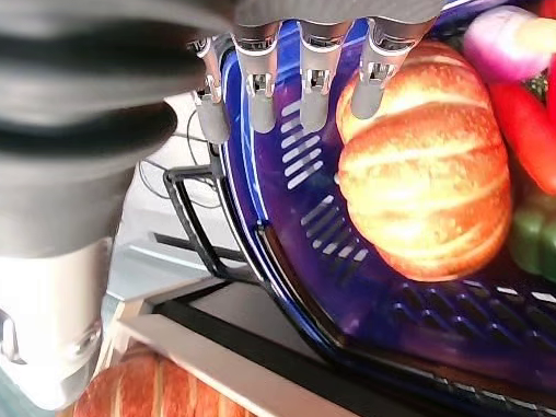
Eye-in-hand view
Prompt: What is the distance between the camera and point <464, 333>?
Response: It's about 33.5 centimetres away.

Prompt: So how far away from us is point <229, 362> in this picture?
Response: I'd estimate 36.4 centimetres.

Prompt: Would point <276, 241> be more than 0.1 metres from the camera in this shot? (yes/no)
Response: yes

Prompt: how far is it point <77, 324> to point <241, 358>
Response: About 33.0 centimetres, straight-line.

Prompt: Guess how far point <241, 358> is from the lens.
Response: About 36.8 centimetres from the camera.

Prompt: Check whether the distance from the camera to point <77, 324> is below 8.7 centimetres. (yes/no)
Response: yes

